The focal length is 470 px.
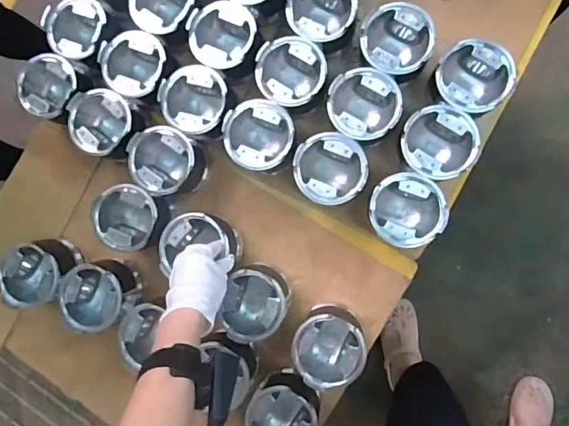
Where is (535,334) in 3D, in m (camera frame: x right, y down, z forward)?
(0.646, 0.312, 1.239)

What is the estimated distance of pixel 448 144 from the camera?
66.8cm

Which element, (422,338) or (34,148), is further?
(422,338)

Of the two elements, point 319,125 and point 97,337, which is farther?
point 97,337

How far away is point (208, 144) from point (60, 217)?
1.036 ft

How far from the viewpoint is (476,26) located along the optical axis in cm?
76.2

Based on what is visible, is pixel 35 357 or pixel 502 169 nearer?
pixel 35 357

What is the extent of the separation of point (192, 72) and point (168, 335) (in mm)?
371

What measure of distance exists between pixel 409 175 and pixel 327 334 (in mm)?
261

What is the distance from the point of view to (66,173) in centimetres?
81.7

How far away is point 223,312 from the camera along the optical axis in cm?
66.2

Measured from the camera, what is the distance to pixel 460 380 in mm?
1228

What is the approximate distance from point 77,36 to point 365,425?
1.206m

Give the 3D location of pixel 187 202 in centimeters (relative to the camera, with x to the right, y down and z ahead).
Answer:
(-15.3, -1.7, 73.3)

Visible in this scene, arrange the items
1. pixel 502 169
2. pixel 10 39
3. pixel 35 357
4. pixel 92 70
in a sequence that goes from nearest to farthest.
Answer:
1. pixel 92 70
2. pixel 35 357
3. pixel 10 39
4. pixel 502 169

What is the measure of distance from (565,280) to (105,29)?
1194 millimetres

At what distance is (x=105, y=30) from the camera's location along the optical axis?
0.690 m

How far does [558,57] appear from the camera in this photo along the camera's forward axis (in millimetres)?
1134

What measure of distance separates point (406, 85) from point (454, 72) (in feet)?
0.248

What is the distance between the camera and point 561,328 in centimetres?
123.0

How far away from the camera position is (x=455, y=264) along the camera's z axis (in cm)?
122.8

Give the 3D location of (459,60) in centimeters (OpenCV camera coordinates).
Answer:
(24.8, -21.6, 65.8)

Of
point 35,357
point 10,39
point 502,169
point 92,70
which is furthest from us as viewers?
point 502,169
